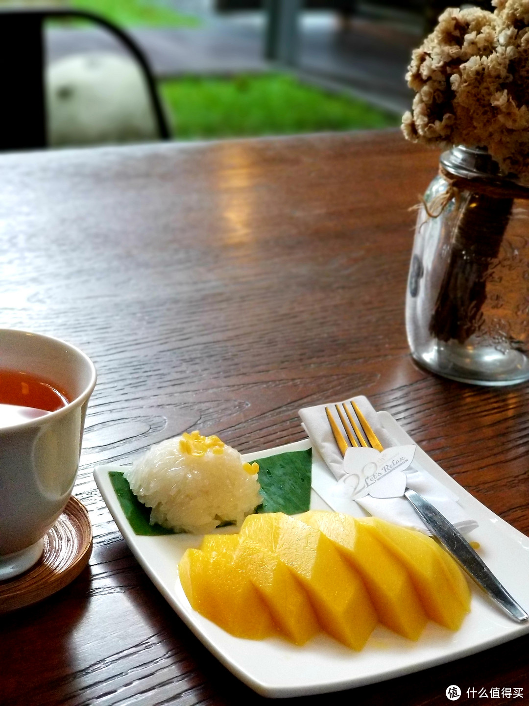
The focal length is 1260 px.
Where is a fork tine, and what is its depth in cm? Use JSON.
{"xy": [367, 428], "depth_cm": 74.6}
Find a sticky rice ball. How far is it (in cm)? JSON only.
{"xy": [195, 484], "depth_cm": 64.5}
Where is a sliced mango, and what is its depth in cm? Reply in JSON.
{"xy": [317, 574], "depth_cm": 58.8}
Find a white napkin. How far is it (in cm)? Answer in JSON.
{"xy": [384, 505], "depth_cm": 67.4}
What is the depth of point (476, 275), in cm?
81.2
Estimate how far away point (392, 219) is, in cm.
110.1
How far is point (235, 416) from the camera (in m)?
0.77
